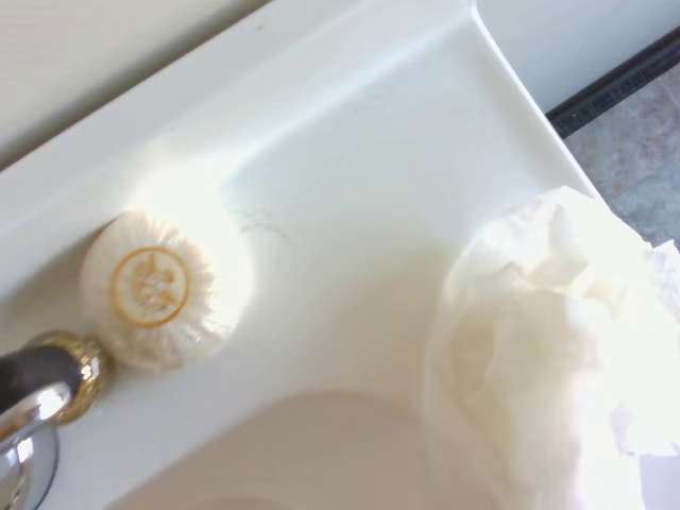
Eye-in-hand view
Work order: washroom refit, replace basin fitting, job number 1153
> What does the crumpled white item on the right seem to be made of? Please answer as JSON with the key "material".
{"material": "thin paper or tissue-like material"}
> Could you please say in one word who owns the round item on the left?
Unknown
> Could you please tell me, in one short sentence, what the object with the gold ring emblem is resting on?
It is resting on a white surface, next to a metal fitting.
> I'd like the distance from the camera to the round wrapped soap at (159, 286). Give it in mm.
Looks like 238 millimetres.
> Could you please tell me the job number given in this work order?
Job number 1153
